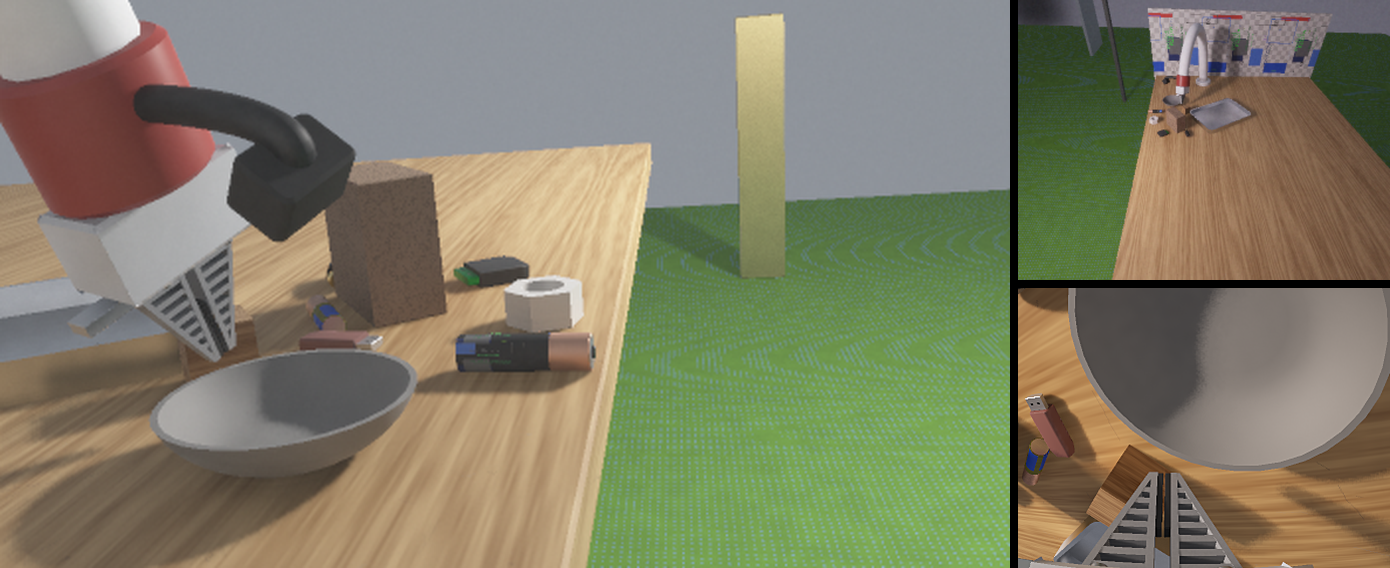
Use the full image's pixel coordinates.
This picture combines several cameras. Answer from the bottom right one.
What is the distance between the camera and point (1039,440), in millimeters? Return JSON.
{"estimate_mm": 174}
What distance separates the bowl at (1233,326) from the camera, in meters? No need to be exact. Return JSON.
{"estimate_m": 0.10}
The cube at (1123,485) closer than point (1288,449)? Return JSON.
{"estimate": false}
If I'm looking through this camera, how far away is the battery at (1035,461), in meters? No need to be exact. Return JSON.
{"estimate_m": 0.17}
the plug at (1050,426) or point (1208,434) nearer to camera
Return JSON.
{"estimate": "point (1208,434)"}
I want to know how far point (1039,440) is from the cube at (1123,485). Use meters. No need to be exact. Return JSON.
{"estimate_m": 0.08}
